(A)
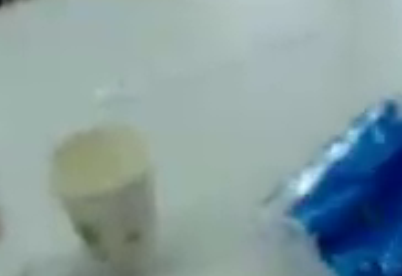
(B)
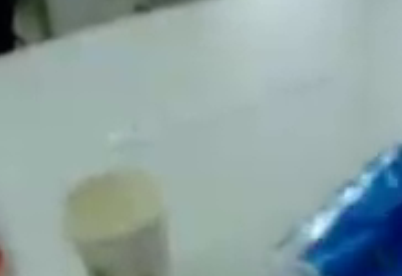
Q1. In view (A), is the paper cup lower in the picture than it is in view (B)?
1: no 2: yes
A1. 1

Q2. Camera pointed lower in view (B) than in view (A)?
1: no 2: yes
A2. 1

